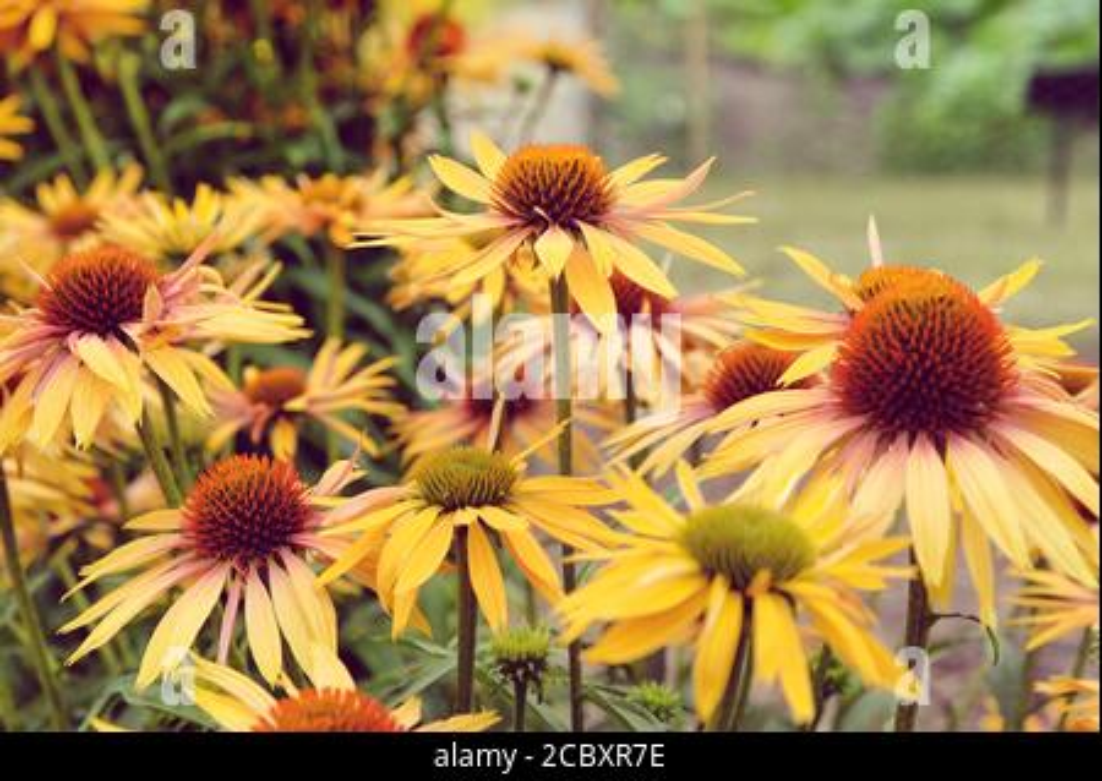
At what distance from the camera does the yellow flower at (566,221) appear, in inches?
About 24 inches from the camera.
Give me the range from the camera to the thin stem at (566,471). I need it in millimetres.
Somewhere near 612 millimetres.
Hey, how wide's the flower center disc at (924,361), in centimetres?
I'd put it at 4 centimetres.
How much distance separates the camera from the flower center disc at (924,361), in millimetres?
549 millimetres from the camera.
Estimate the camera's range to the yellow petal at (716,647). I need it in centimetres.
That's 47 centimetres.
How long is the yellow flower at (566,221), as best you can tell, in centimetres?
close to 10 centimetres
